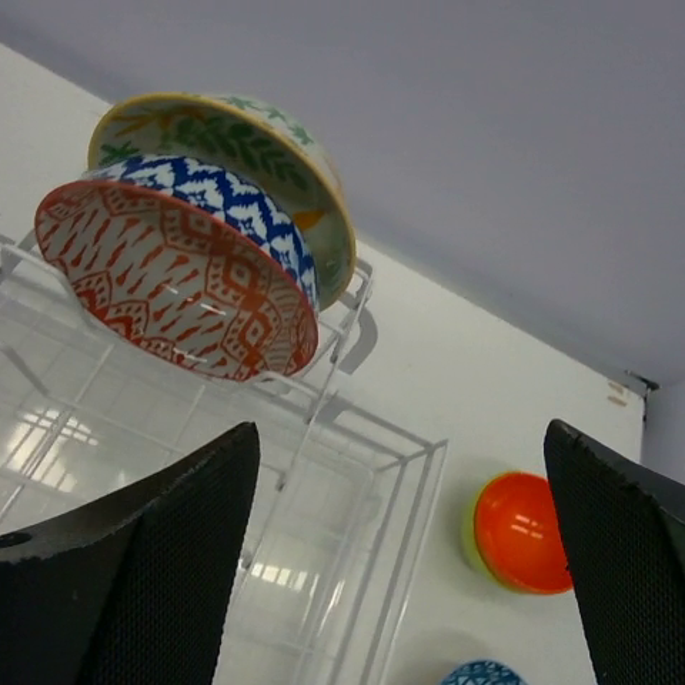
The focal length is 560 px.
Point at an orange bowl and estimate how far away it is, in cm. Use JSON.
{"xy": [517, 531], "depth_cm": 53.7}
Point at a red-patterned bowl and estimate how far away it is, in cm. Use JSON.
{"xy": [161, 271], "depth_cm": 26.9}
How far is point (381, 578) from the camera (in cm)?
50.5
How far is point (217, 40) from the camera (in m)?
0.499
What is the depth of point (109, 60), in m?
0.547
